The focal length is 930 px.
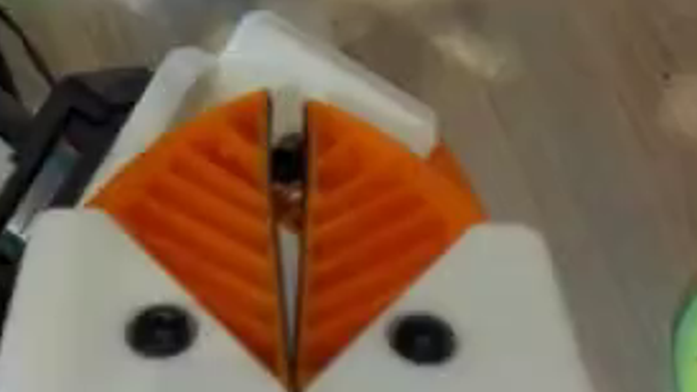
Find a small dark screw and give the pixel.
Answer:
(288, 161)

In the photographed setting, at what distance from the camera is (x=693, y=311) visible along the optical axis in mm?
370

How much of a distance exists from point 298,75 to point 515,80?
17.7 cm

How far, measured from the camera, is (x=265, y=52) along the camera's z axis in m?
0.210

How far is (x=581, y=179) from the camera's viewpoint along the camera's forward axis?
375 millimetres

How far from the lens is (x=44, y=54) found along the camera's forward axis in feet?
1.333

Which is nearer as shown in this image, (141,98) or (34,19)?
(141,98)

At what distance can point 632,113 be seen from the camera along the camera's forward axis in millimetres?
366

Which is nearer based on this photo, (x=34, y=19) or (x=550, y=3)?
(x=550, y=3)

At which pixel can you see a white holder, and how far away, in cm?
(293, 62), 21.3 cm

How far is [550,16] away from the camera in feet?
1.193

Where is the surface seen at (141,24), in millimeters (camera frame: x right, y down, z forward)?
(-90, -75, 395)

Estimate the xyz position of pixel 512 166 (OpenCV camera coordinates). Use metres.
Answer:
(0.065, -0.012, 0.379)

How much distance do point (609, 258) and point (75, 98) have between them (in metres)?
0.244

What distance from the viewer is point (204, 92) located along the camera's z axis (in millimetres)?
205

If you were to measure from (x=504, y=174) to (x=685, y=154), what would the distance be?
6.8 cm

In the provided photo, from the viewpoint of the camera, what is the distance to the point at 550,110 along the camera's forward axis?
1.219ft

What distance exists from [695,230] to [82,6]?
0.882ft
